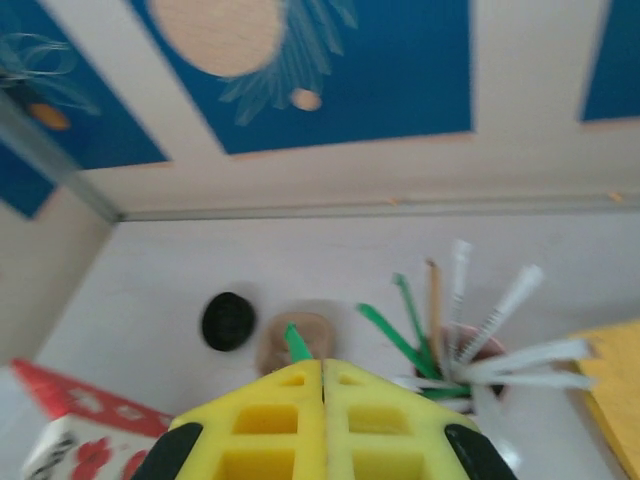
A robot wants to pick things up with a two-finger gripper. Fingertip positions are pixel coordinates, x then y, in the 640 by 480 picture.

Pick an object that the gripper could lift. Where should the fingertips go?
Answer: [[415, 270], [455, 309]]

